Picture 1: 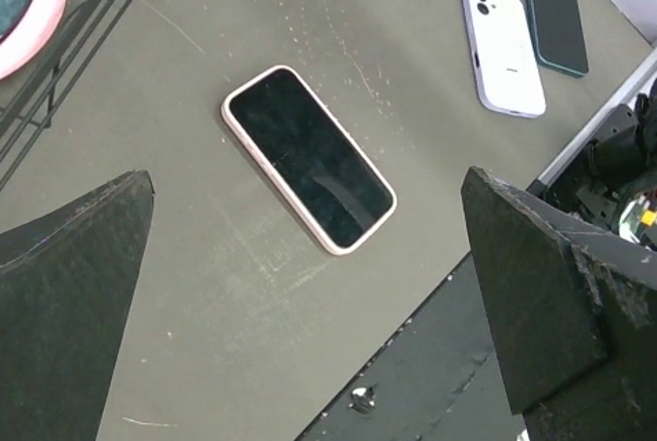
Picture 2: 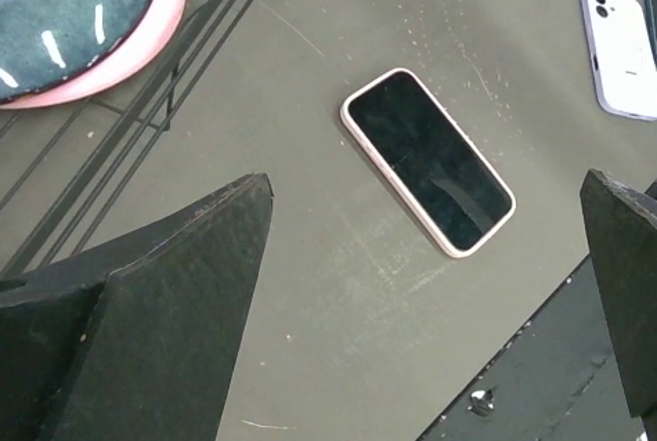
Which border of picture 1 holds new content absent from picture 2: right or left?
Right
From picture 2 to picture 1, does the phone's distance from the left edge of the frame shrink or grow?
Shrink
